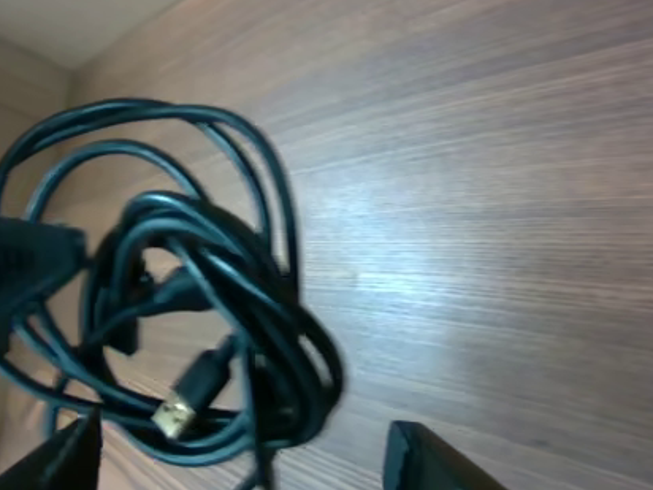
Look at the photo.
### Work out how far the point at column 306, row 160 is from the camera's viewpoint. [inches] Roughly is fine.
18

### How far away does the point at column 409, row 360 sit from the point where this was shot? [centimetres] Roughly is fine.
36

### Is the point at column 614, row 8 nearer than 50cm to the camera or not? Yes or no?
yes

